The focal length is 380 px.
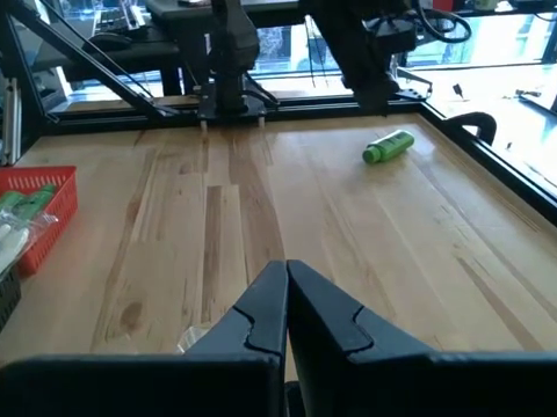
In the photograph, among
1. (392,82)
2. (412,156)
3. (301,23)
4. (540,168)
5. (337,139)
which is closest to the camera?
(392,82)

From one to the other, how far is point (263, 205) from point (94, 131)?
0.406 metres

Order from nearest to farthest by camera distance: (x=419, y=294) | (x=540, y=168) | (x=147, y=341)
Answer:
1. (x=147, y=341)
2. (x=419, y=294)
3. (x=540, y=168)

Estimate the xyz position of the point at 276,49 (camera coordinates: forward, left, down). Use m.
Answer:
(3.645, 0.023, -1.550)

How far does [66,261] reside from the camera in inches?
15.65

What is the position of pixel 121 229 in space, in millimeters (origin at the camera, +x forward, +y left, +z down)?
(443, 191, 26)

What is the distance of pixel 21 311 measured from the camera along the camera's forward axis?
0.340m

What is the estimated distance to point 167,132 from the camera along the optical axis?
2.227 feet

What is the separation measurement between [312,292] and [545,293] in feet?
1.260

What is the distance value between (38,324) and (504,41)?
14.096ft

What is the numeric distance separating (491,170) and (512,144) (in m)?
2.454

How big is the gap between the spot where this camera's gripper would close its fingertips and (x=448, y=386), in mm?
75

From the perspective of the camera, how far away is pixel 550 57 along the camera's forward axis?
12.026 ft

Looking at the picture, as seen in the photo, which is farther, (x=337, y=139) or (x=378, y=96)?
(x=337, y=139)

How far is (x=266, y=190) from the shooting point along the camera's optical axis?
1.705ft

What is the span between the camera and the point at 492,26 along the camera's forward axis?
348.4cm

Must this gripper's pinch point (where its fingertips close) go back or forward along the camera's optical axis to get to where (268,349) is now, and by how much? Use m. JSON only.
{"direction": "back", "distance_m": 0.050}

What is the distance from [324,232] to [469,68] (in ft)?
12.872

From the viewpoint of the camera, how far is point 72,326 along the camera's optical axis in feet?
1.077

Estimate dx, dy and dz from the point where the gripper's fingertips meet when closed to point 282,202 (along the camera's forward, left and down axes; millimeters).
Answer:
(386, -1, -27)

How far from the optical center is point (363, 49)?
0.517 m

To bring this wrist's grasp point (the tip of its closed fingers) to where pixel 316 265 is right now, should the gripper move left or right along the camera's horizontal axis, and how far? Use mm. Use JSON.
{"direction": "right", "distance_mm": 35}

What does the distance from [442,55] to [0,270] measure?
157.59 inches

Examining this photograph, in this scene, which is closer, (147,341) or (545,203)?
(147,341)

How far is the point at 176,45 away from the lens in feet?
3.252

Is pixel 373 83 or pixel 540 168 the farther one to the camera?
pixel 540 168

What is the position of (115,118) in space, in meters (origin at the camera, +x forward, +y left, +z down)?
(0.702, 0.314, -0.173)
